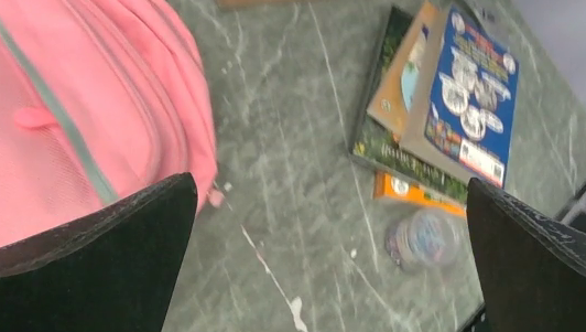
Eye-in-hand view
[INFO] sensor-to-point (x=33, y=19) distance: 34.9 cm
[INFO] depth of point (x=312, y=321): 44.8 cm
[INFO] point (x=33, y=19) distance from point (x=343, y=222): 31.9 cm
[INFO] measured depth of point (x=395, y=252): 48.8 cm
